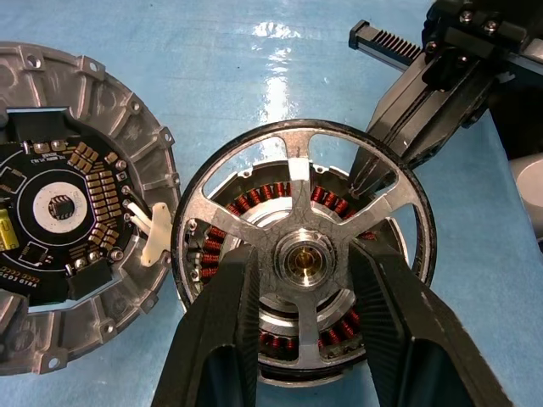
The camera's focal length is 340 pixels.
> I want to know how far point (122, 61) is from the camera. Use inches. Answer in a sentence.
The z-distance from the camera to point (122, 61) is 9.3 inches.
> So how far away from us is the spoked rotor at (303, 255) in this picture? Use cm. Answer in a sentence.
The depth of the spoked rotor at (303, 255) is 9.7 centimetres.
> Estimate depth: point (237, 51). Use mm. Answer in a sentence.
Point (237, 51) is at a depth of 240 millimetres.
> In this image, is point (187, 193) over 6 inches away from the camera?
no
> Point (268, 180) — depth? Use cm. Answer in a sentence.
The camera is separated from point (268, 180) by 14.4 centimetres.
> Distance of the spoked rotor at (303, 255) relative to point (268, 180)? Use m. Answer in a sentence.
As the crow flies, point (268, 180) to the spoked rotor at (303, 255) is 0.055 metres.
